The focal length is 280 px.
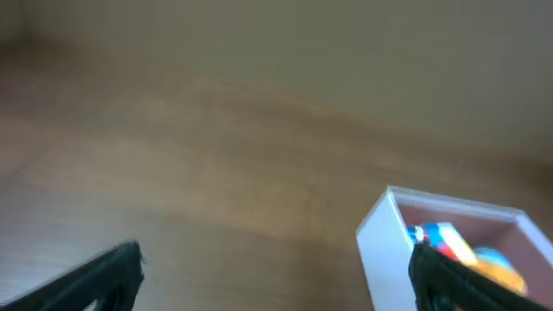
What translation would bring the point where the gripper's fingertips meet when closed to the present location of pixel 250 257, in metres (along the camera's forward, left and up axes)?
(0.217, 0.029, -0.078)

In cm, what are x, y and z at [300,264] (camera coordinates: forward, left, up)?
(31.9, -2.7, -12.4)

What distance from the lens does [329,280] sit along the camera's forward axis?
1.025ft

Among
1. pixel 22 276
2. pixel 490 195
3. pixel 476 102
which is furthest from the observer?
pixel 476 102

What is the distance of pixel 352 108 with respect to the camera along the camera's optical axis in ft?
2.153

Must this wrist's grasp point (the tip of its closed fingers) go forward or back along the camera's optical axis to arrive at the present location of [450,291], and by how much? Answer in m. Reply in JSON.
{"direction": "back", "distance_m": 0.022}

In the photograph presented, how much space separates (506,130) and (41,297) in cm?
85.1

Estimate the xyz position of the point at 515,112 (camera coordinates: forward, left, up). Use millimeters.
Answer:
(628, -540, 99)

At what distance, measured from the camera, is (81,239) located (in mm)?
282

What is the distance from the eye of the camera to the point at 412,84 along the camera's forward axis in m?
0.606

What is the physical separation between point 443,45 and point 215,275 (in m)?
0.583

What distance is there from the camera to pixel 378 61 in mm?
582

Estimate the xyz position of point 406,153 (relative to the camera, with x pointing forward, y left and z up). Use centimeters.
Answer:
(55.9, -25.9, 0.6)

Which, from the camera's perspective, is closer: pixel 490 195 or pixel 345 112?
pixel 490 195

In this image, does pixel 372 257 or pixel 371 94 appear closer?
pixel 372 257

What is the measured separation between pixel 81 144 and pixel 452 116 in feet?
2.397

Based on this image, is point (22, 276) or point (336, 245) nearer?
point (22, 276)

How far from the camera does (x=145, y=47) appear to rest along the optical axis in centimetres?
60.3

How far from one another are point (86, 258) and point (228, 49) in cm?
46.5

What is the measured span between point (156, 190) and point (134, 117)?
0.167 metres

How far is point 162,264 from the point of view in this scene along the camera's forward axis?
11.12 inches

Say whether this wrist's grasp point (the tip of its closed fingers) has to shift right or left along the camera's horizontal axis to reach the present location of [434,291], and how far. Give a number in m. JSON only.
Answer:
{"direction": "right", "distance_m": 0.047}

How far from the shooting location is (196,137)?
0.447m

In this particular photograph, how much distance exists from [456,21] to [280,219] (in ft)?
1.631

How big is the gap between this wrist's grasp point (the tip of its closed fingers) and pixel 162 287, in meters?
0.223

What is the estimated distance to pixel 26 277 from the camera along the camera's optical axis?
247 mm

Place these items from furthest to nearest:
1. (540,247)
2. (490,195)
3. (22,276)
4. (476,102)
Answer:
1. (476,102)
2. (490,195)
3. (540,247)
4. (22,276)
